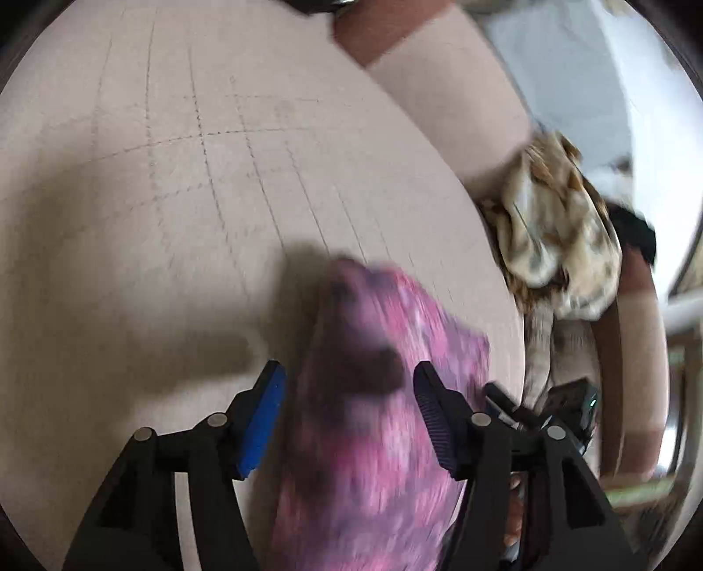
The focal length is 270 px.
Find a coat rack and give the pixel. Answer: not in frame
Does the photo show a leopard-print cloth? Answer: yes
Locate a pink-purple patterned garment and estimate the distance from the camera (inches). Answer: (x=374, y=395), 4.4 inches
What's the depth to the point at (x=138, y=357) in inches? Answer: 3.4 inches
